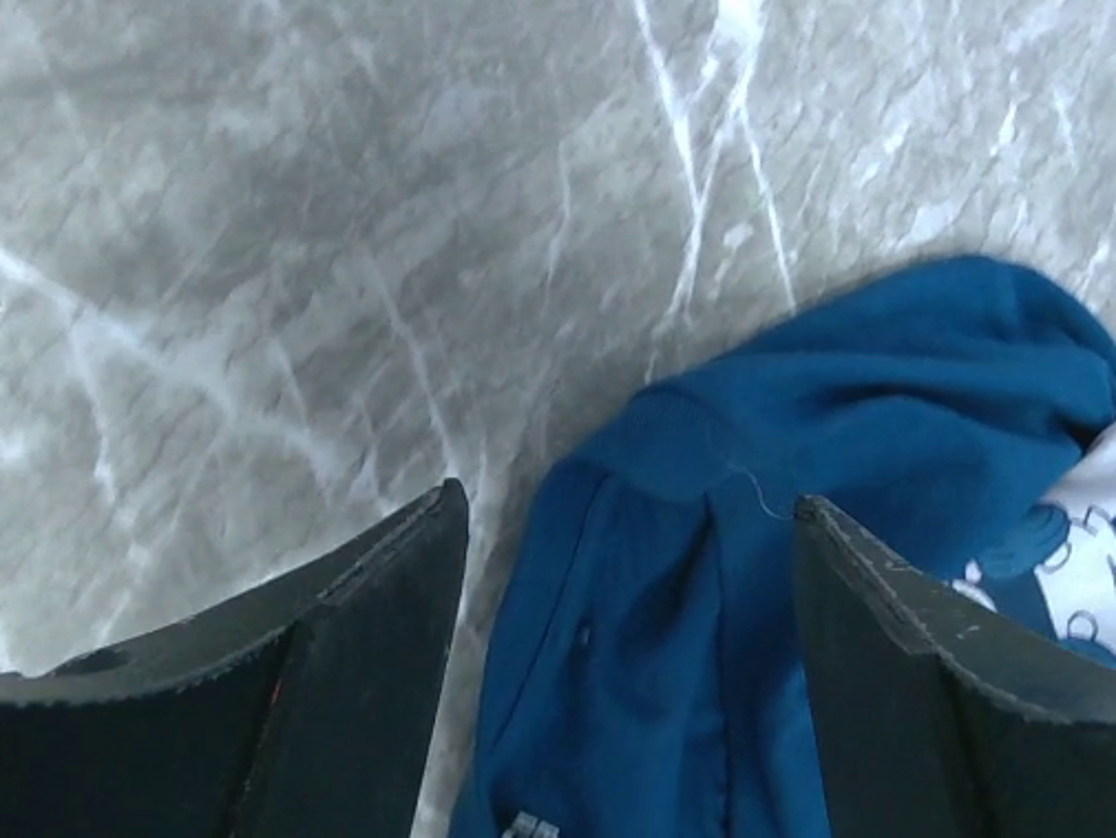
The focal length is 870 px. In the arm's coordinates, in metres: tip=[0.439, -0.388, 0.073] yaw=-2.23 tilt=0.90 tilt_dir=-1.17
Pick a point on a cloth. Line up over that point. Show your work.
Cloth: at (644, 799)
Going straight down, the gripper lands at: (511, 459)
Offset right in the image ≈ 0.026 m
Offset up in the image ≈ -0.081 m
Image right, in the arm's axes = (cos(yaw), sin(yaw)) = (cos(-2.23), sin(-2.23)) = (-0.612, -0.790)
Image up, in the arm's axes = (-sin(yaw), cos(yaw)) = (0.790, -0.612)
Move = offset right × image right + offset up × image up = 0.026 × (-0.612, -0.790) + (-0.081) × (0.790, -0.612) = (-0.080, 0.029) m
Target = tip + move = (0.439, -0.388) + (-0.080, 0.029) = (0.359, -0.359) m
Distance to move = √((-0.080)² + 0.029²) = 0.085 m
Lined up already (within 0.02 m)? 0.085 ≥ 0.02, so no
